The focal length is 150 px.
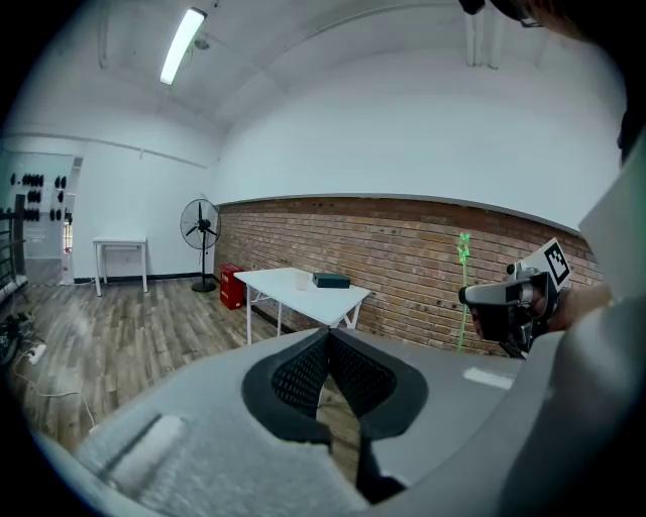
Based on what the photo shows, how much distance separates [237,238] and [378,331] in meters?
2.138

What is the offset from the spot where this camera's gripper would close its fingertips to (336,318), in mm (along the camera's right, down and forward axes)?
(44, 211, 507)

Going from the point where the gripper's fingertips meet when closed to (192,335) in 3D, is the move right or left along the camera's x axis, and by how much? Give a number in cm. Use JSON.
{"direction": "left", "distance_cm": 131.3}

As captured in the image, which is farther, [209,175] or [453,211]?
[209,175]

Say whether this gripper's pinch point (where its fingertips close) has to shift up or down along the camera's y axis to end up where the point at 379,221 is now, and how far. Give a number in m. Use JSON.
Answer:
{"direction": "up", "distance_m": 0.306}

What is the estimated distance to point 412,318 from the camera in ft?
3.051

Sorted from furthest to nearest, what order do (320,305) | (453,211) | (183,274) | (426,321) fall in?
(183,274)
(426,321)
(453,211)
(320,305)

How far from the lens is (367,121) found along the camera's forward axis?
0.922 metres

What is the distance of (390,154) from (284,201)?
1.117 meters

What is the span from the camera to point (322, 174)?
1.141 m

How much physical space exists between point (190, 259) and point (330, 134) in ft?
10.098

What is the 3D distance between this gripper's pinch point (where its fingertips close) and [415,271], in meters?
1.015

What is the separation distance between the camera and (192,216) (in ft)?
6.301

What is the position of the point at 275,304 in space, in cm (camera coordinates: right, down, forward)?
(-57.1, 55.7, 167.3)

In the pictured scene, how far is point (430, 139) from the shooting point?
0.717m

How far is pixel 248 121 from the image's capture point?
1845mm

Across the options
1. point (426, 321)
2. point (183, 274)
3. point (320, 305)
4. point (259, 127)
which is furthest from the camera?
point (183, 274)

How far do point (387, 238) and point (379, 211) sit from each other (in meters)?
0.210

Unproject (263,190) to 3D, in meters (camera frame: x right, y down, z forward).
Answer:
(-0.659, -0.722, 1.525)

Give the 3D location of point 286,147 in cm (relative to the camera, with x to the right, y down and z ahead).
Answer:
(-39.7, -112.8, 136.3)

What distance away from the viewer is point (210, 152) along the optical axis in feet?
7.057

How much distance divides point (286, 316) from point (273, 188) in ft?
4.481

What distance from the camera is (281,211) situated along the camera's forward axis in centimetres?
157.7

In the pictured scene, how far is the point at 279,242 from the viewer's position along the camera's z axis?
1586 millimetres

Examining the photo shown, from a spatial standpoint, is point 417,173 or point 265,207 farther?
point 265,207

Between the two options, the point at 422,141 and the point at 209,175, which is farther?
the point at 209,175

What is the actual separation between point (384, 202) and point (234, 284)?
1.918 m
